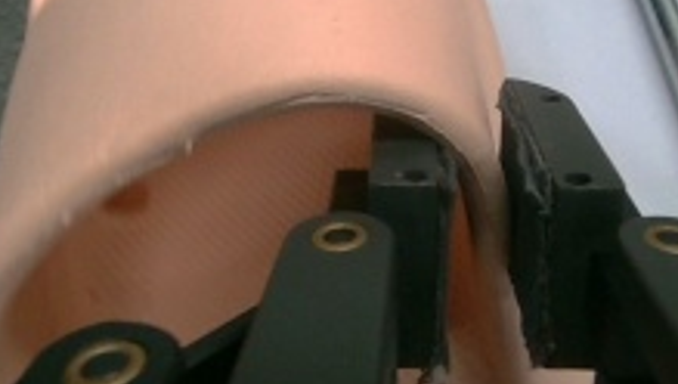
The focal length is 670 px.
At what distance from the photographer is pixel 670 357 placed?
0.198 feet

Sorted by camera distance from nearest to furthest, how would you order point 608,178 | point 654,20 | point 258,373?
1. point 258,373
2. point 608,178
3. point 654,20

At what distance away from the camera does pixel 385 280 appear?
0.071 metres

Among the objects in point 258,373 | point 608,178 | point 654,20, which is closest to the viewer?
point 258,373

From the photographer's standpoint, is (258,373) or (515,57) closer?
(258,373)

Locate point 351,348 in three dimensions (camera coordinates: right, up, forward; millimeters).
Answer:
(1, -14, 62)

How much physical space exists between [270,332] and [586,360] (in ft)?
0.147

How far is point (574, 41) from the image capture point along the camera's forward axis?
7.43 inches

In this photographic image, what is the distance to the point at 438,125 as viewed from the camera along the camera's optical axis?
0.309ft

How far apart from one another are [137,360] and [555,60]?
0.155 m

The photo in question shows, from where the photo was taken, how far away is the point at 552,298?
84 millimetres

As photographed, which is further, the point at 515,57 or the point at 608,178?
the point at 515,57

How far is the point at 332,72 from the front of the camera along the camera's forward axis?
0.092m

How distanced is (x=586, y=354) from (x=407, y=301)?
25 millimetres

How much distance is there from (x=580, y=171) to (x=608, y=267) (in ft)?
0.046

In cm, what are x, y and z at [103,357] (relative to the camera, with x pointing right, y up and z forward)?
(-2.1, -1.5, 6.6)

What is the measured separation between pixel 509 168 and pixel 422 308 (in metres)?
0.026

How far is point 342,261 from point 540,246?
0.027 m

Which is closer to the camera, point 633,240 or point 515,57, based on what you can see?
point 633,240

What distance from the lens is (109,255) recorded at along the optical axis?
0.487ft

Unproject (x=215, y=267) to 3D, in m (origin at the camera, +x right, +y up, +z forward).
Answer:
(-0.026, -0.016, 0.152)

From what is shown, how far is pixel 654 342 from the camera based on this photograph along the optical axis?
0.064 meters

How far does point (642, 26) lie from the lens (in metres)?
0.188
